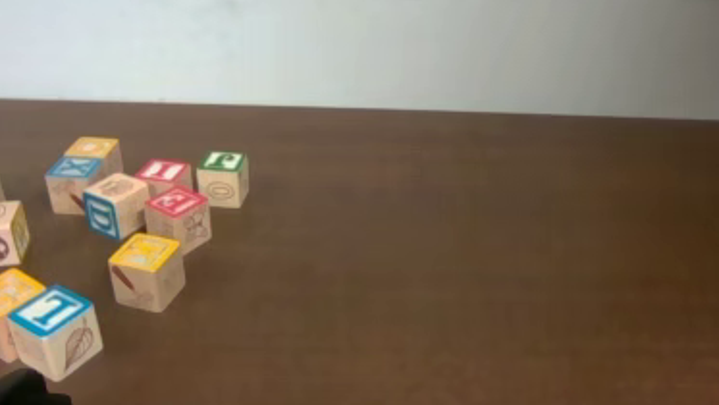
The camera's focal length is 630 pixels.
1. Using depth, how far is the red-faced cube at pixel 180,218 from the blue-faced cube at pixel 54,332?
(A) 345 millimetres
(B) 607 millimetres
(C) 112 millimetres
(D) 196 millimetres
(C)
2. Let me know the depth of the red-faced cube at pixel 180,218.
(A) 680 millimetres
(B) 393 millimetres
(B)
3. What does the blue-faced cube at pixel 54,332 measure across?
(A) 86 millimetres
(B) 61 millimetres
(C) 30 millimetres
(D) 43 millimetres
(D)
